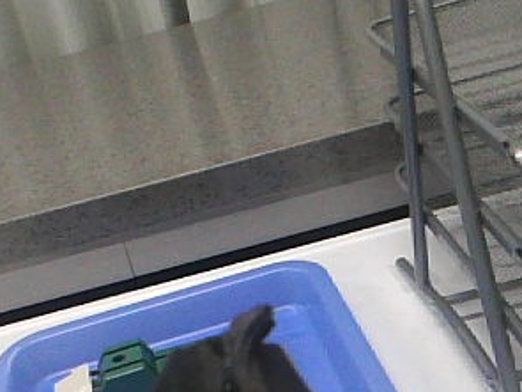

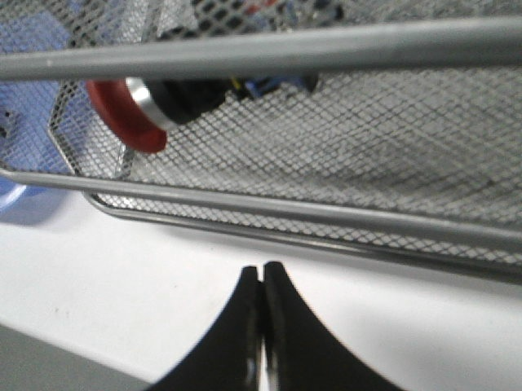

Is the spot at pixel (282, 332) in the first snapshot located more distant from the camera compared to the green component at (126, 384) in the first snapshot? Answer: yep
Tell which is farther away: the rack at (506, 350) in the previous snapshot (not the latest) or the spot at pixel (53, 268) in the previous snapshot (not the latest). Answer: the spot at pixel (53, 268) in the previous snapshot (not the latest)
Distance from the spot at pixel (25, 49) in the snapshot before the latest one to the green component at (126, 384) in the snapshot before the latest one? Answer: ~75.7 cm
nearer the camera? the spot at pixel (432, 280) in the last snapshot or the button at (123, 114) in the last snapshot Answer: the button at (123, 114) in the last snapshot
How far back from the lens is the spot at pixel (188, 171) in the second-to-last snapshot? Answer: ~73.6 cm
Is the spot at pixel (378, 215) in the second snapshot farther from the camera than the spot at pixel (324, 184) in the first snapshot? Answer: nope
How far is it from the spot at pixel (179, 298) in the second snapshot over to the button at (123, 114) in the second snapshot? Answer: ~14.8 cm
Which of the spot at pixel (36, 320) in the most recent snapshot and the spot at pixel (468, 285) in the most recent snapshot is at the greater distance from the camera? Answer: the spot at pixel (36, 320) in the most recent snapshot
